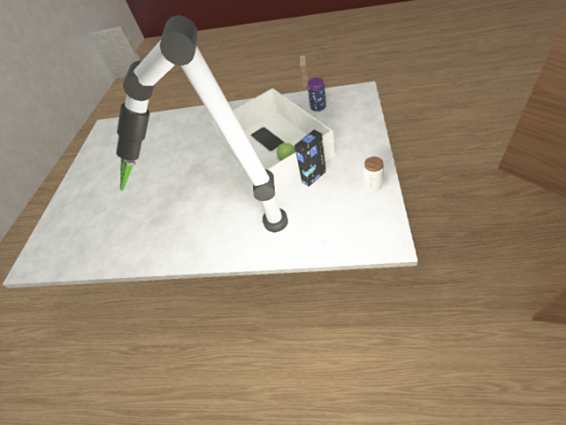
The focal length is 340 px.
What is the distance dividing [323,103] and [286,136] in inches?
8.70

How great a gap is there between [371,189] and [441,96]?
72.40 inches

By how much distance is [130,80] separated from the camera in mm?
780

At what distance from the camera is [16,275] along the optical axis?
122.4 centimetres

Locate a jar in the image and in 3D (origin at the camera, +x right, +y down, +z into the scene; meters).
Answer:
(373,174), at (0.290, -0.120, 1.088)

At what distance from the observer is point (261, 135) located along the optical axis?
56.67 inches

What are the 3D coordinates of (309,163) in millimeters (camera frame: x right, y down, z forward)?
(92, -167, 1159)

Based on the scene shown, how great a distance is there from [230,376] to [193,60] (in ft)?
4.664

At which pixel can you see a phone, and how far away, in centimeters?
(267, 139), 141.8 centimeters

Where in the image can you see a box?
(310,158)

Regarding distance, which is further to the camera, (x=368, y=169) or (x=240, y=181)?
(x=240, y=181)

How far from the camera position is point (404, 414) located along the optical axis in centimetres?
139.5

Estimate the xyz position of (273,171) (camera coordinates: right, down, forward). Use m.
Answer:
(-0.032, -0.141, 1.166)

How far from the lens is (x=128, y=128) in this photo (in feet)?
2.785

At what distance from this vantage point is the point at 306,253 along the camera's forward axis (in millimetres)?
1066

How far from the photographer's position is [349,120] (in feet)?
4.639

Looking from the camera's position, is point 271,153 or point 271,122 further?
point 271,122

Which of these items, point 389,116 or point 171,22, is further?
point 389,116

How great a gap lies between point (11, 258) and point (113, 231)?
1635mm

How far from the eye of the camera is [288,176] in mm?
1228
